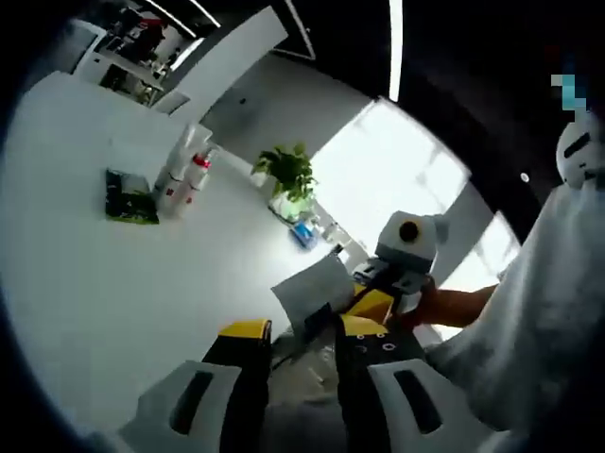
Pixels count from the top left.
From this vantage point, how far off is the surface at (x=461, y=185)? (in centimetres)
207.2 cm
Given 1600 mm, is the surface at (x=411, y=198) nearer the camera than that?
nope
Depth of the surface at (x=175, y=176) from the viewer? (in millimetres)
303 mm
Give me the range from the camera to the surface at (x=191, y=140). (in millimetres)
306 mm
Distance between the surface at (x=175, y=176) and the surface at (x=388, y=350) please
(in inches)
15.3 in
